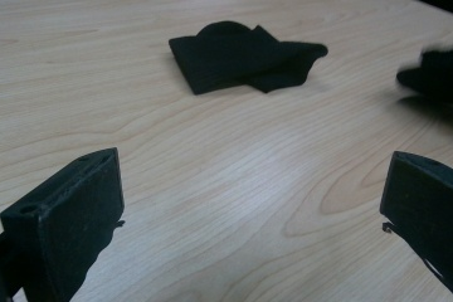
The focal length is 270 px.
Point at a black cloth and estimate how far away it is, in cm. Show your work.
Location: (233, 55)
Opposite edges: (175, 58), (324, 55)
Apparent span = √((324 − 175)² + (58 − 55)²) = 149 px
Actual span ≈ 12.8 cm
Distance from the camera = focal length × actual span / apparent span = 270 × 12.8 / 149 = 23.2 cm
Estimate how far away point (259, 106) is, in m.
0.223
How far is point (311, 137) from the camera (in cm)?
20.4
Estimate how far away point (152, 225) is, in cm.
14.2
